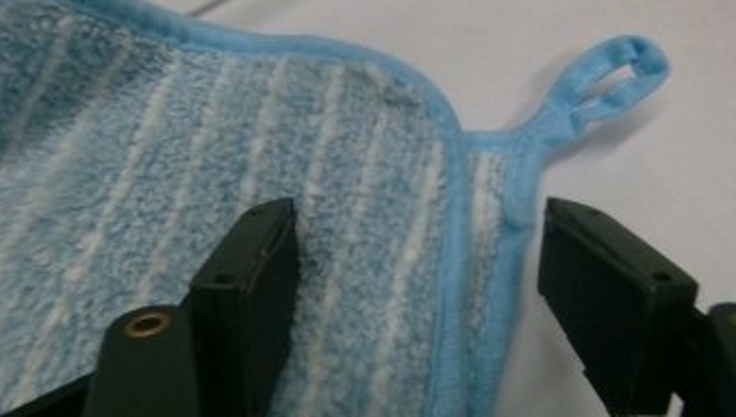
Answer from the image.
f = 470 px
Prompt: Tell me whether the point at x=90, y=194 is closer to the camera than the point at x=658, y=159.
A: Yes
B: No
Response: A: Yes

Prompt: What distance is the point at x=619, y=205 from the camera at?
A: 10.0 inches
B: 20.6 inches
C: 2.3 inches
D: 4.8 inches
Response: D: 4.8 inches

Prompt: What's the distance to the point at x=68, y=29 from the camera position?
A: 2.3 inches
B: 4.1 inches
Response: B: 4.1 inches

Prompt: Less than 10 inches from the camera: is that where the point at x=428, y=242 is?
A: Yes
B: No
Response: A: Yes

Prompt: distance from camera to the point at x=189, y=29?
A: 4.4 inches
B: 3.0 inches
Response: A: 4.4 inches

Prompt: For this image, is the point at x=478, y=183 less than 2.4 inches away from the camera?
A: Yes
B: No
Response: B: No

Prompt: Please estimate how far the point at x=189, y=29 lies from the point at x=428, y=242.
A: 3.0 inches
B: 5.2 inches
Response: A: 3.0 inches

